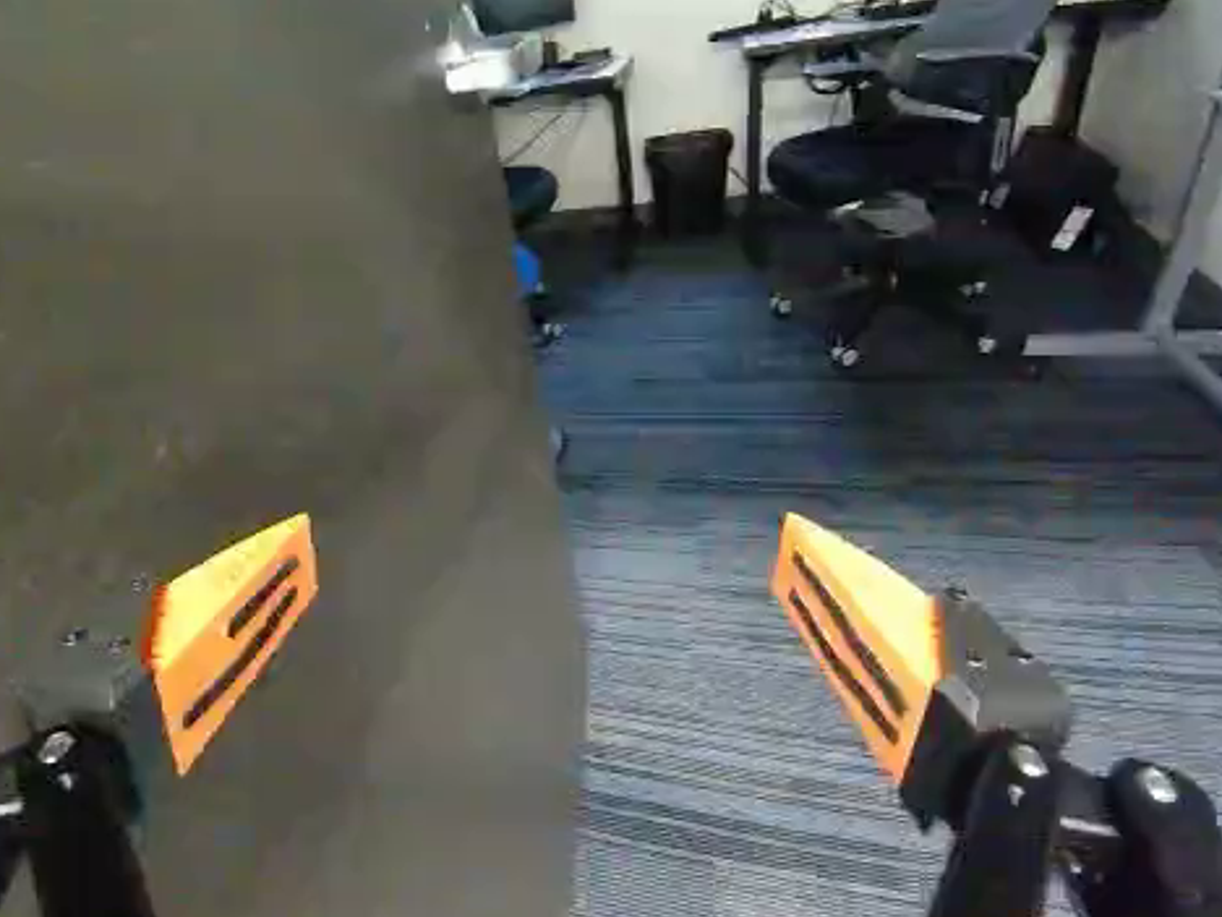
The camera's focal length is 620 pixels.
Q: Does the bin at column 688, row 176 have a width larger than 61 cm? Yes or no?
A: No
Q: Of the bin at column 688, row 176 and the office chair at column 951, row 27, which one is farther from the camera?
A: It's the bin.
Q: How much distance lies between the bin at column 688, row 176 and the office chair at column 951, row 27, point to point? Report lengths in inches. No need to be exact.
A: Estimated: 46 in.
